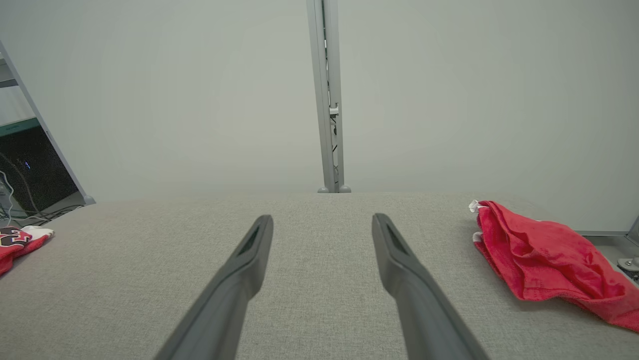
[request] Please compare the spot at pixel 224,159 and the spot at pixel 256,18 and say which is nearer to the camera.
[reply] The spot at pixel 256,18
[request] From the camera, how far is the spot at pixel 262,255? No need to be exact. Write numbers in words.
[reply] Eighty-eight millimetres
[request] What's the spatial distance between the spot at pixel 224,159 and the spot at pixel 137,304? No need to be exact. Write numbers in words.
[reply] Five hundred ninety-one millimetres
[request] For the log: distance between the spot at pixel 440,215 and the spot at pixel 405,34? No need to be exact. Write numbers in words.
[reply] Four hundred seventy-one millimetres
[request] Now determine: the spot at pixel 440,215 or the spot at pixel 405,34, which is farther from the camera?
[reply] The spot at pixel 405,34
